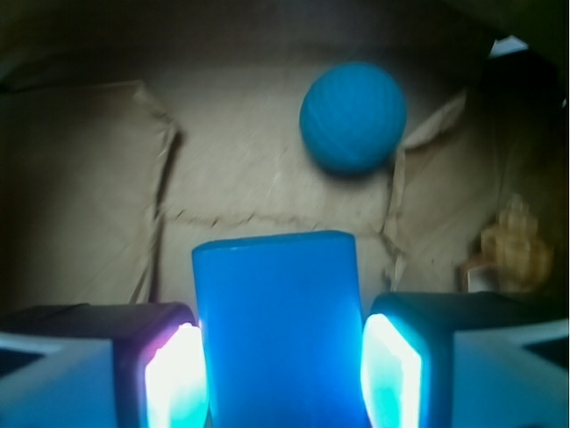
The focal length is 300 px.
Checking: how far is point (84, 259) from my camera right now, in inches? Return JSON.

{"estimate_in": 5.2}

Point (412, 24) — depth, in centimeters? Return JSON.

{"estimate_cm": 11.9}

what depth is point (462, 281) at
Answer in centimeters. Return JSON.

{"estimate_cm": 12.3}

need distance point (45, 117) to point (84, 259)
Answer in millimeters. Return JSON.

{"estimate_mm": 73}

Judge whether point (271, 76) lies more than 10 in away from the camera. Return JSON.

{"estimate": false}

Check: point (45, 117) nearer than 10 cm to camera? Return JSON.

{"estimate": false}

